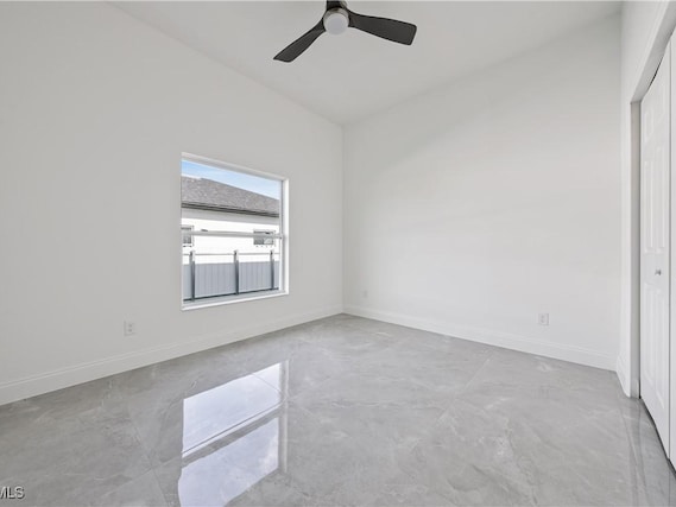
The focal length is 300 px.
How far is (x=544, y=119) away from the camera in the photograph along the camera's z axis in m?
3.03

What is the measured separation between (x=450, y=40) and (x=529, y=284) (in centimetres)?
249

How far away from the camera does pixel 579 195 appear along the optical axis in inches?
113

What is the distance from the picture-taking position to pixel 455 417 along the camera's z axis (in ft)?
6.29

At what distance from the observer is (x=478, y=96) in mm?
3439

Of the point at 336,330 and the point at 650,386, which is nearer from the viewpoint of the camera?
the point at 650,386

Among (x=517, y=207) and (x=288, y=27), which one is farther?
(x=517, y=207)

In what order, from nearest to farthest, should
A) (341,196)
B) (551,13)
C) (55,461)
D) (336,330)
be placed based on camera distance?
1. (55,461)
2. (551,13)
3. (336,330)
4. (341,196)

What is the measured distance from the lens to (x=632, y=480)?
1436 millimetres

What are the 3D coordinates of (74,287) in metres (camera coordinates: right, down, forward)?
(-2.05, 0.27, 2.20)

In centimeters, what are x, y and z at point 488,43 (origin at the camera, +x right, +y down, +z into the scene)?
(144, -202, 297)

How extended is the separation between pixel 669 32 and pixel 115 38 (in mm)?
3721

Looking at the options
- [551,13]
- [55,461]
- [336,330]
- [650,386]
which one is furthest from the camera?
[336,330]

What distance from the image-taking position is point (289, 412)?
192cm

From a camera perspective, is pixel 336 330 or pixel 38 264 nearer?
pixel 38 264

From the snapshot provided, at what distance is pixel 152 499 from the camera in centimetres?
122

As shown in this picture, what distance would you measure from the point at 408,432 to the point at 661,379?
55.8 inches

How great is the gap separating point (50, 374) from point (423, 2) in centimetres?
405

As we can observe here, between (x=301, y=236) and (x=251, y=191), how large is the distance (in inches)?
35.7

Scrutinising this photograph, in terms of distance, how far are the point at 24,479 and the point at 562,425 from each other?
9.24 ft

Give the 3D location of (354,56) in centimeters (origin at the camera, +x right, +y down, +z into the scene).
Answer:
(16, -203, 310)

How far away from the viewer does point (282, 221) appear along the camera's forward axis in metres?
4.00

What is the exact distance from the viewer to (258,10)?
2459 mm
